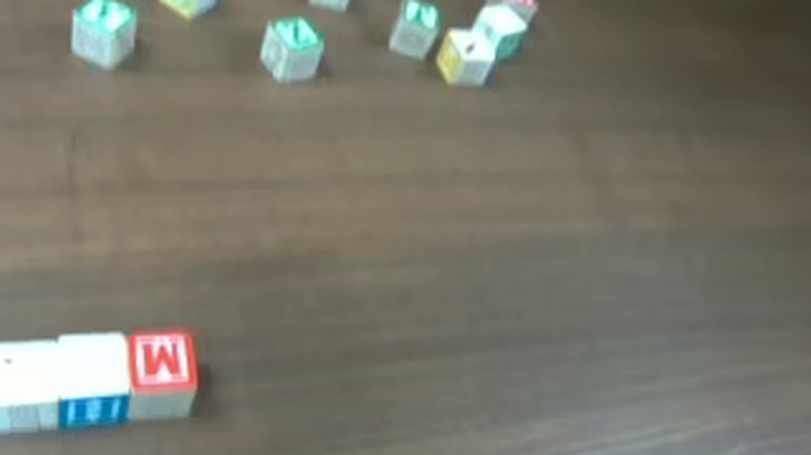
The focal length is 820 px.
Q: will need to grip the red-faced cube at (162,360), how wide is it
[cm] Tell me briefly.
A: About 2.8 cm.
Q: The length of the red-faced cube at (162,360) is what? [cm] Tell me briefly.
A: Roughly 4.1 cm.
